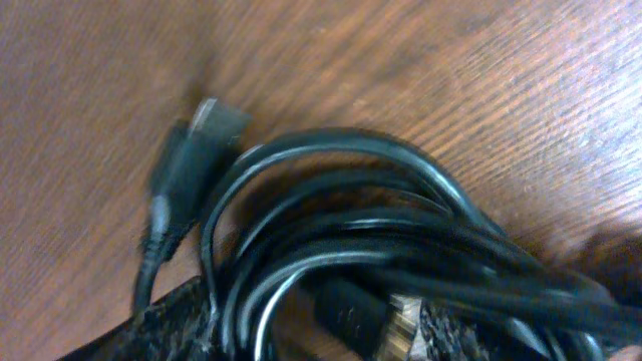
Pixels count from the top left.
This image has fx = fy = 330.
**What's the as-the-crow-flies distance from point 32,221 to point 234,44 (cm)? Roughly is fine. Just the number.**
12

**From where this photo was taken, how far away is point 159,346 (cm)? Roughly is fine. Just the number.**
7

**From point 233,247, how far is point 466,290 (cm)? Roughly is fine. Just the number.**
7

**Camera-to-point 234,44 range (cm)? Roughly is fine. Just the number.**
9

